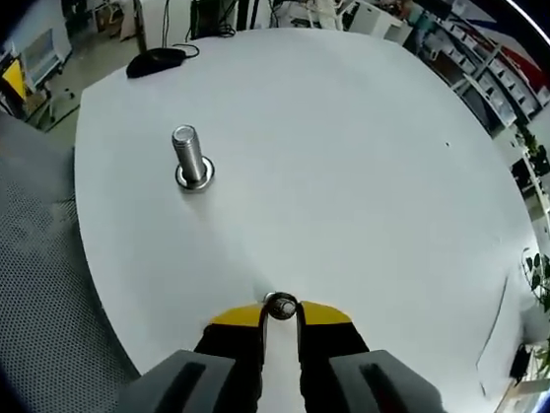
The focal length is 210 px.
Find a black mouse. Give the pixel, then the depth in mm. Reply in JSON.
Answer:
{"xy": [154, 65], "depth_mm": 247}

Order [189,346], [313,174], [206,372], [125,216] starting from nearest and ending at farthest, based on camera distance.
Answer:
[206,372], [189,346], [125,216], [313,174]

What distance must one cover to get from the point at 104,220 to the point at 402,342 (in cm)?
33.1

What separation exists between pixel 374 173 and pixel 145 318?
0.923ft

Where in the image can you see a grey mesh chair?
[13,273]

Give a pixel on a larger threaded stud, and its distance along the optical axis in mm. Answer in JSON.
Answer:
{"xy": [188, 159], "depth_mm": 145}

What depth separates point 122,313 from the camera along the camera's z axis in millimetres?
128

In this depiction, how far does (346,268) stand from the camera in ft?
0.581

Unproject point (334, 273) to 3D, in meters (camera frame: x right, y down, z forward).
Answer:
(0.053, 0.059, 0.174)

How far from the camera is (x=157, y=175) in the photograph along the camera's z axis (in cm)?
18.5

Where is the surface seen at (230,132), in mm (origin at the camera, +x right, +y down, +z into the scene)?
(-50, -83, 218)

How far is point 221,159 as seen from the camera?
202 millimetres

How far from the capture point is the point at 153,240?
0.160 metres

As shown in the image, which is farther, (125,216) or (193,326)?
(125,216)

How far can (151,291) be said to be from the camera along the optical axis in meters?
0.143

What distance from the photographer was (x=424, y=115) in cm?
33.1

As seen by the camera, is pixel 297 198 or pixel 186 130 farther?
pixel 297 198

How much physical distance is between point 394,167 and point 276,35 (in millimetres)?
397

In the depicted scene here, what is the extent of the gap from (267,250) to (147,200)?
12.4cm

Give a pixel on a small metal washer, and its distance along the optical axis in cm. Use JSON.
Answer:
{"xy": [280, 305], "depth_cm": 11.9}

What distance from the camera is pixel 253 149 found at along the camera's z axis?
0.213m
